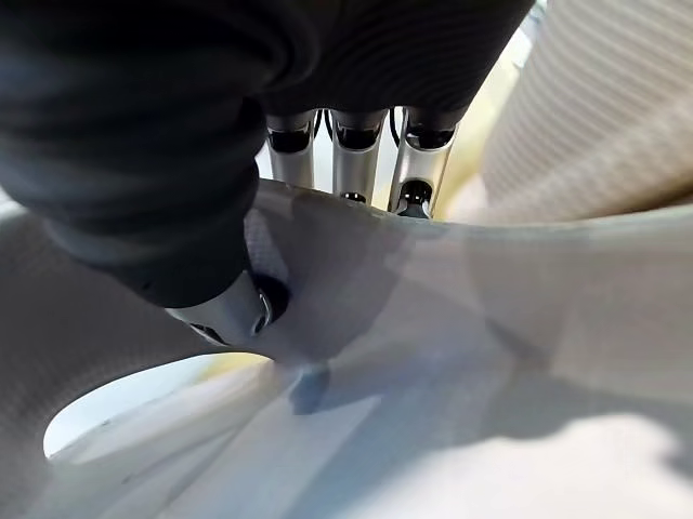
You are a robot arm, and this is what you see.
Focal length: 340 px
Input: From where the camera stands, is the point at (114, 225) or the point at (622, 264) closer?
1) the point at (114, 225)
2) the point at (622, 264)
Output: 1
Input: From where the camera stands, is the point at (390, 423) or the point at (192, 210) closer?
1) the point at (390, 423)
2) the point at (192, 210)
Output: 2
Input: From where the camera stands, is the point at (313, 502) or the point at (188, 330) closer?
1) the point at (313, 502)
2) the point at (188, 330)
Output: 1
